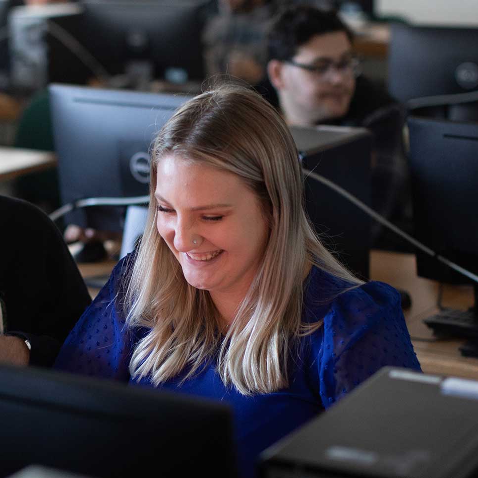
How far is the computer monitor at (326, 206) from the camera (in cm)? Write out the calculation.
Opposite edges: (353, 128), (359, 278)
Actual size: about 26.7 cm
Size in pixels = sqrt((359 - 353)^2 + (278 - 128)^2) = 150 px
Focal length: about 1070 px
Depth = focal length * actual size / size in pixels = 1070 * 26.7 / 150 = 190.5 cm
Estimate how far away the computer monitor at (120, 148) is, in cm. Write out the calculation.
Opposite edges: (119, 90), (119, 230)
Actual size: about 28.1 cm
Size in pixels = 230 - 90 = 140 px
Depth = focal length * actual size / size in pixels = 1070 * 28.1 / 140 = 214.8 cm
